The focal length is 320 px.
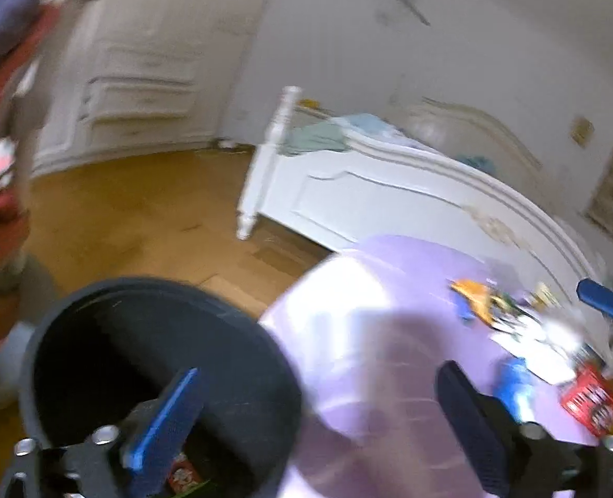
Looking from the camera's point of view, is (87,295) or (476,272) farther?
(476,272)

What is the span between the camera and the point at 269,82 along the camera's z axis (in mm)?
2631

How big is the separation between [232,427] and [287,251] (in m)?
1.158

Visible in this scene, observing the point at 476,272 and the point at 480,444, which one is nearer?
the point at 480,444

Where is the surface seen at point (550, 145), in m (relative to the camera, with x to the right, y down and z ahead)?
(2.365, -1.102, 2.368)

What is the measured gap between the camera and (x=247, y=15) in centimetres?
207.8

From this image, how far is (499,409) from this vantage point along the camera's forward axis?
0.233ft

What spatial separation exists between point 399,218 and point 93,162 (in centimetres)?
179.7

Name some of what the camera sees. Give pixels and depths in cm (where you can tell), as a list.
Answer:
- green carton [179, 494]: 31.5 cm
- red packet [591, 398]
- purple cloth [378, 298]: 28.8 cm
- dark round bin [65, 309]: 25.6 cm

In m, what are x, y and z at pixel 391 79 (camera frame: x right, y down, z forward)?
(0.833, -1.741, 2.863)

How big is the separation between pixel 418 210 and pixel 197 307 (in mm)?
998

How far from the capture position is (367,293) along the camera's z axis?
0.945 feet

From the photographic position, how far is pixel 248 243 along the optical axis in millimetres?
1477

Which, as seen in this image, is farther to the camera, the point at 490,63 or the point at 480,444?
the point at 490,63

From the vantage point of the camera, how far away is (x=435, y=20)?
2474 mm

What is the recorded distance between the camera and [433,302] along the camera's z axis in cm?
32.9

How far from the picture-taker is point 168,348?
39.9 centimetres

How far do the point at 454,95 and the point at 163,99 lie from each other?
8.443 ft
